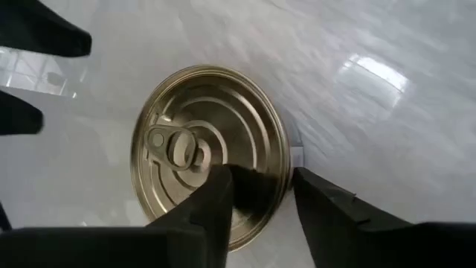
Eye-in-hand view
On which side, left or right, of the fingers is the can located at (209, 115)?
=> left
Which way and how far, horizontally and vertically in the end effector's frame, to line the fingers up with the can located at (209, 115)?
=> left by 2.5 cm, then up by 2.6 cm
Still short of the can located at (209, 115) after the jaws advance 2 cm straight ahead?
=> nope
